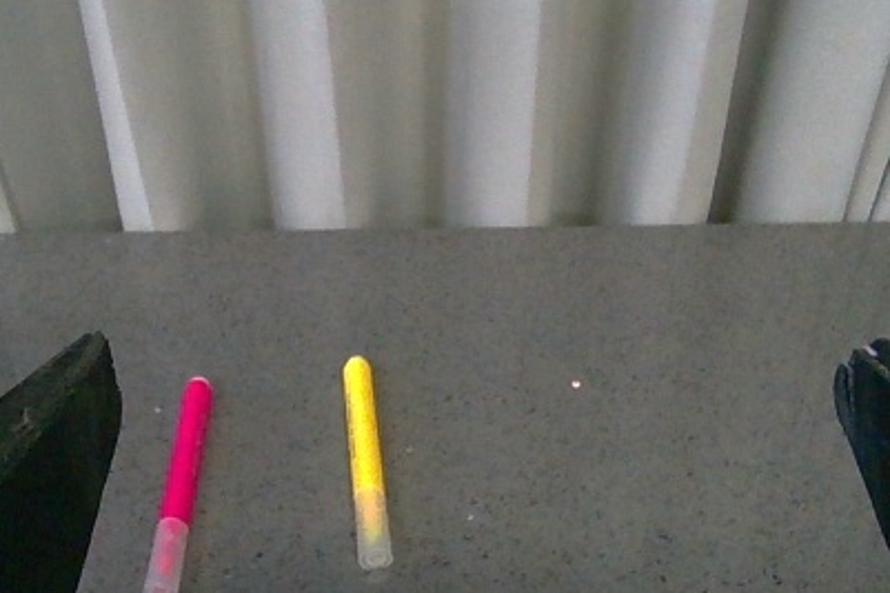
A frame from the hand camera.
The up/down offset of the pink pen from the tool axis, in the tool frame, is 0.287 m down.
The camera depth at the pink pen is 0.425 m.
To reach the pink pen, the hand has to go left.
